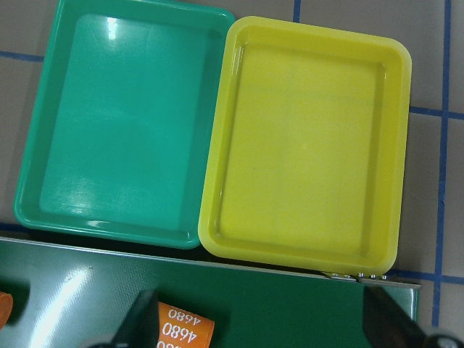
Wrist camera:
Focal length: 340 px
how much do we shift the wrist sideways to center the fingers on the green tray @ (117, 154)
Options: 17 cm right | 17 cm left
17 cm left
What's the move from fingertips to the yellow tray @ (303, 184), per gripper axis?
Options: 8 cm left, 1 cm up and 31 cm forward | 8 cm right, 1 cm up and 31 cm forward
8 cm right, 1 cm up and 31 cm forward
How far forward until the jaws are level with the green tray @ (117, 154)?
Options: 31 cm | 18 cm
31 cm
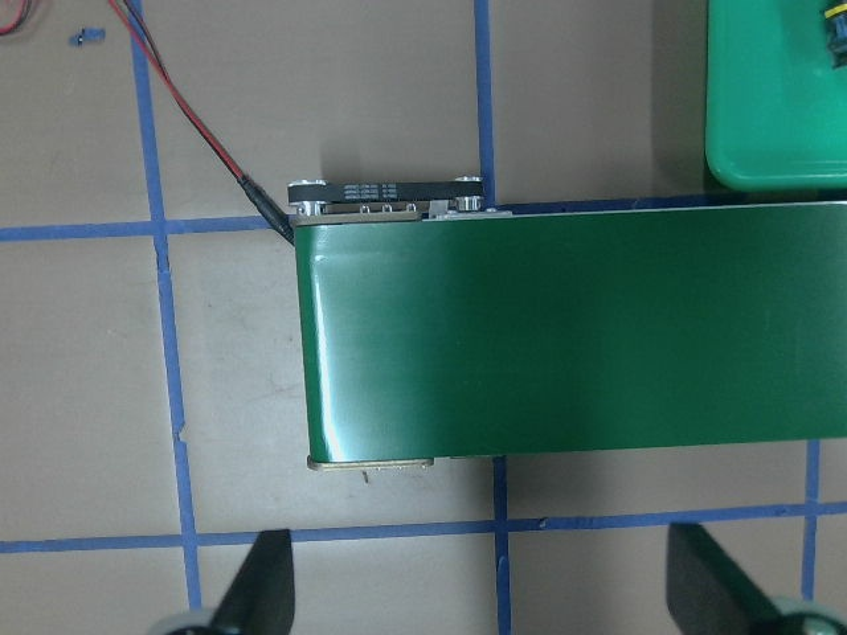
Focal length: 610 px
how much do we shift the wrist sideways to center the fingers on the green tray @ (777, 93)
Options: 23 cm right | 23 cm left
23 cm right
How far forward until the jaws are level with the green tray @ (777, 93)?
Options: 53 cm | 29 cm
29 cm
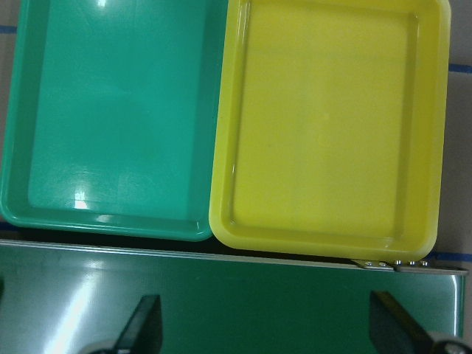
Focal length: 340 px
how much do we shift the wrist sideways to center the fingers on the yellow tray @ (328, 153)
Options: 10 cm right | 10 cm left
10 cm right
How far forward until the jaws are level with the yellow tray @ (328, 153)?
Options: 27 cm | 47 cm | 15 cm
27 cm
